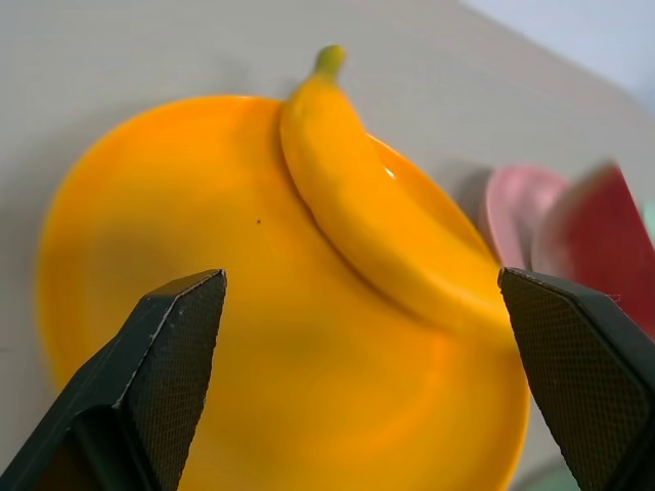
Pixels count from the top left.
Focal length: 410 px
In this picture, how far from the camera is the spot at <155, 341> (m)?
0.065
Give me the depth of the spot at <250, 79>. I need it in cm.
25.9
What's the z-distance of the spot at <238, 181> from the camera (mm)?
203
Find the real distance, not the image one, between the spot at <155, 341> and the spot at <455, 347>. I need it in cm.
17.0
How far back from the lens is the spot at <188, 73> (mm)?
235
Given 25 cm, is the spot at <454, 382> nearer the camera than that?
Yep.
